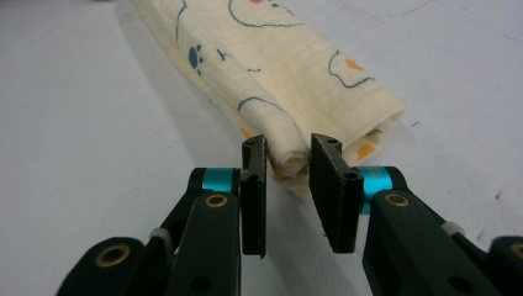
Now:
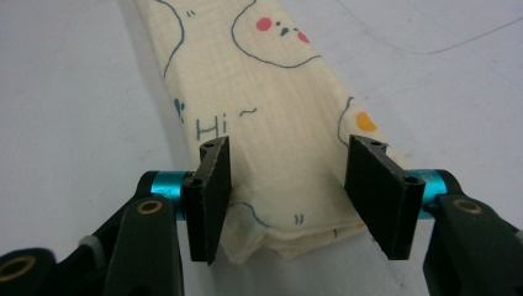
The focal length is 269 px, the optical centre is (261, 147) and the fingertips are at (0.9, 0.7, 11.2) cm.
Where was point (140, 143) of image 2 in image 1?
[166, 135]
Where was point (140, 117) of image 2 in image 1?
[162, 115]
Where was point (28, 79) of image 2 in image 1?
[64, 104]
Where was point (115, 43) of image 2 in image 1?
[129, 61]
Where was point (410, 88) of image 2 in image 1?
[391, 46]
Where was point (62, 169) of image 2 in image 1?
[106, 168]
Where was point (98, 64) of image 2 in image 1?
[118, 80]
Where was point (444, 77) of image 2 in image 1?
[420, 31]
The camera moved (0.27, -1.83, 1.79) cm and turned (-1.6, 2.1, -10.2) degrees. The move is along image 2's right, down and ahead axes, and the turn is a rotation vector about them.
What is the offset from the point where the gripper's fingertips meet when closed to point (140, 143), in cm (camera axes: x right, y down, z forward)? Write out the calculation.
In image 1: (166, 135)
Lens distortion: small
Corrected for the turn = (166, 135) rotated by (1.6, -2.1, 10.2) degrees = (159, 109)
Shift in y = 109 - 143 = -34 px
Pixels from centre = 109 - 147 = -38 px
Depth = (focal length * move down - pixels from centre * move ahead) / shift = (269 * (-1.83) - (-38) * 1.79) / (-34) = (-492.27 - (-68.02)) / (-34) = -424.25 / (-34) = 12.5 cm
Right of the camera = (x - centre x) * depth / focal length = (140 - 261) * 12.5 / 269 = -5.6 cm
Down from the camera = (y - centre y) * depth / focal length = (143 - 147) * 12.5 / 269 = -0.2 cm
From the fingertips = (right, down, depth) - fingertips = (-5.6, -0.2, 12.5) - (0.9, 0.7, 11.2) = (-6.5, -0.9, 1.3) cm
Between the fingers? no
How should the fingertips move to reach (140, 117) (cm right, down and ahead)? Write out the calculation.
In image 1: (162, 115)
Lens distortion: small
Corrected for the turn = (162, 115) rotated by (1.6, -2.1, 10.2) degrees = (158, 89)
Shift in y = 89 - 117 = -28 px
Pixels from centre = 89 - 147 = -58 px
Depth = (focal length * move down - pixels from centre * move ahead) / shift = (269 * (-1.83) - (-58) * 1.79) / (-28) = (-492.27 - (-103.82)) / (-28) = -388.45 / (-28) = 13.9 cm
Right of the camera = (x - centre x) * depth / focal length = (140 - 261) * 13.9 / 269 = -6.3 cm
Down from the camera = (y - centre y) * depth / focal length = (117 - 147) * 13.9 / 269 = -1.6 cm
From the fingertips = (right, down, depth) - fingertips = (-6.3, -1.6, 13.9) - (0.9, 0.7, 11.2) = (-7.2, -2.3, 2.7) cm
Between the fingers? no
